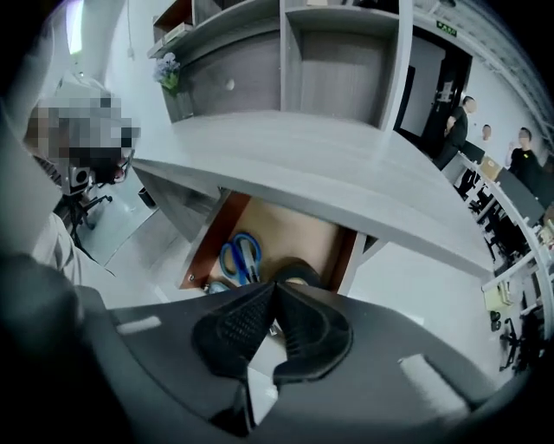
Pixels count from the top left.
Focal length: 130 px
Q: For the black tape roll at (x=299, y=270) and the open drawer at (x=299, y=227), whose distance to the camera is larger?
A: My answer is the open drawer.
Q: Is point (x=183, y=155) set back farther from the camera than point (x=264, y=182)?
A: yes
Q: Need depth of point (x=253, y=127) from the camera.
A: Looks like 166 mm.
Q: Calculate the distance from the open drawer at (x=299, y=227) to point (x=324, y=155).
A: 124 mm or so.
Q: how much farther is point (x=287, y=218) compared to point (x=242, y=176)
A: by 134 mm
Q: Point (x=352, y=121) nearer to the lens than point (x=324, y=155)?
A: no
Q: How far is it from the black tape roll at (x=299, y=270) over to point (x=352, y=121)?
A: 357 mm or so.
